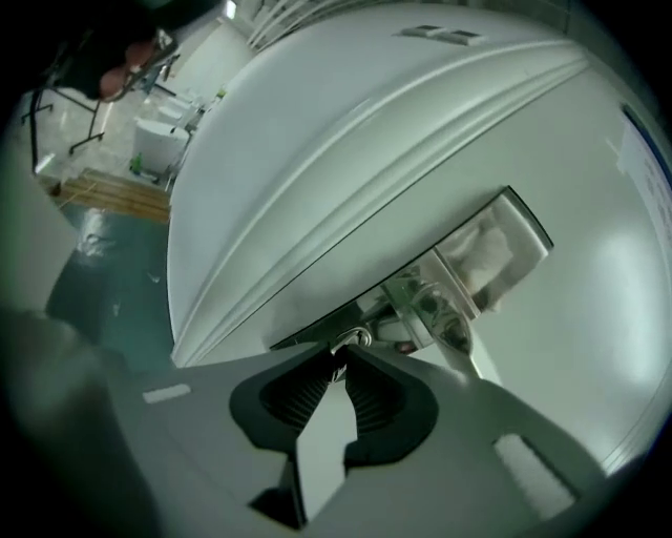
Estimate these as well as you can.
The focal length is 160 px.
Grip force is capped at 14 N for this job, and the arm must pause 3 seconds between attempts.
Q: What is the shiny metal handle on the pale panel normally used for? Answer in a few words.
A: Opening the door or panel
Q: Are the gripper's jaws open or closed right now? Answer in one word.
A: Closed
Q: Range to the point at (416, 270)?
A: 11.9 centimetres
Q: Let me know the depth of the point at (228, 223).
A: 27.4 centimetres
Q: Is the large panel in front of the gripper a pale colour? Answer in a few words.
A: Yes, it's pale.
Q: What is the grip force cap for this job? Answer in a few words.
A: 14 N
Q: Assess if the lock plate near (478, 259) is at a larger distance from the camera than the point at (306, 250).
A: no
